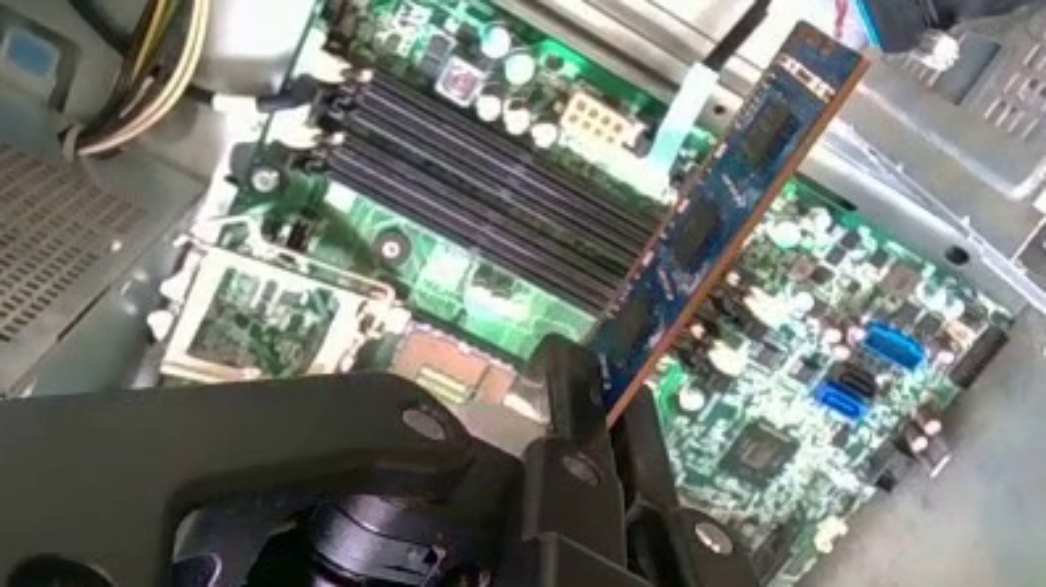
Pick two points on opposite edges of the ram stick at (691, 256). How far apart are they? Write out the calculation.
Actual span ≈ 5.8 cm
Edges: (603, 388), (834, 42)
Span in pixels = √((834 − 603)² + (388 − 42)²) = 416 px
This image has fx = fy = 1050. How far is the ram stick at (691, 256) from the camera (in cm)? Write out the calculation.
Depth = focal length × actual span ÷ span in pixels = 1050 × 5.8 ÷ 416 = 14.6 cm
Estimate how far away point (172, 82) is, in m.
0.302
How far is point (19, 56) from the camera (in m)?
0.311
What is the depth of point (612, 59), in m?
0.313
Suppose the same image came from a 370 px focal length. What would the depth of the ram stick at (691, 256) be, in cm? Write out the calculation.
Depth = focal length × actual span ÷ span in pixels = 370 × 5.8 ÷ 416 = 5.2 cm
